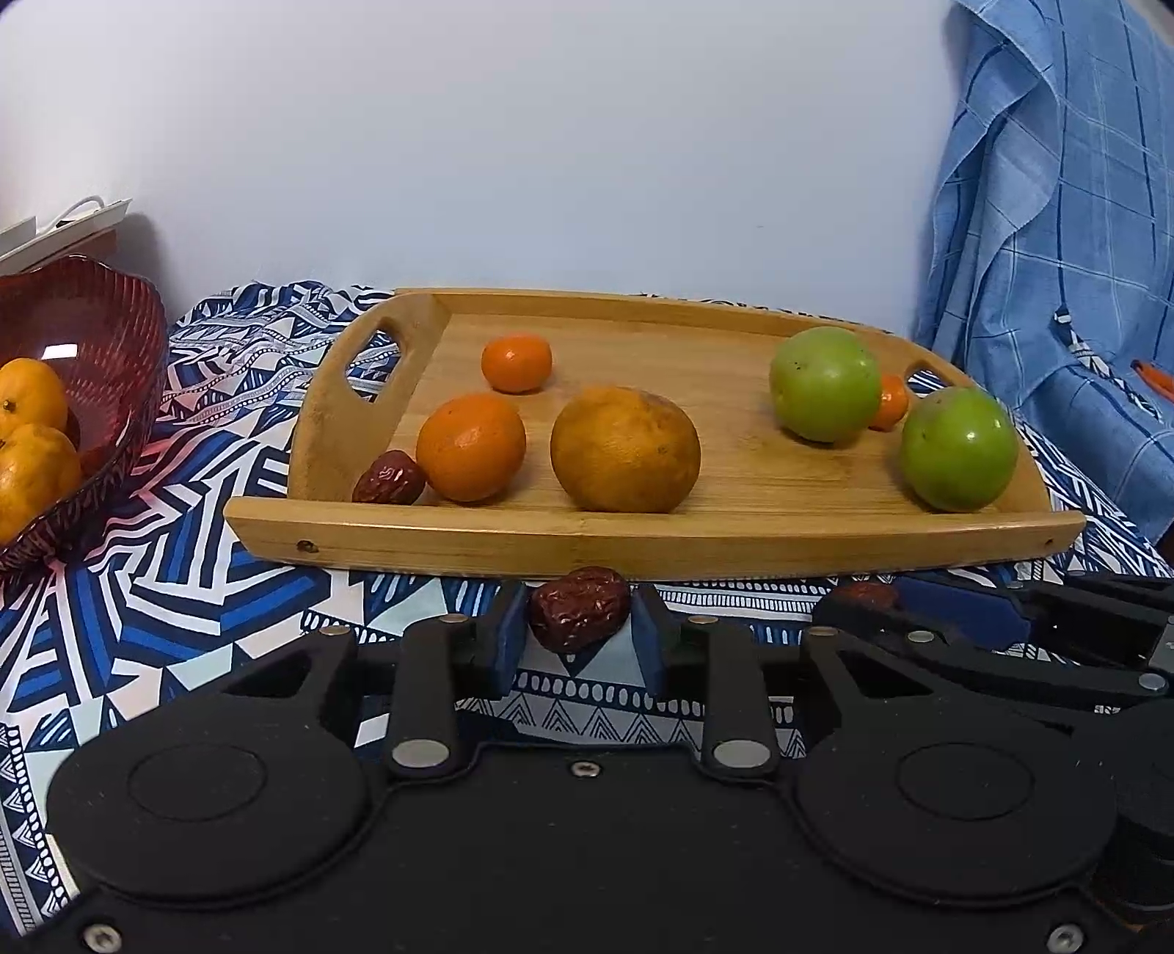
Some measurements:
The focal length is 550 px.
If a gripper meant to grasp the rightmost of the small orange seen at x=470, y=448 or the big green fruit seen at x=825, y=379 in the image slipped onto the other one, which did it end up grasping?
Answer:
The small orange
Which arrow key, left or right, moves a cursor on this image from the small orange seen at x=470, y=448 toward the big green fruit seen at x=825, y=379?
Answer:
Right
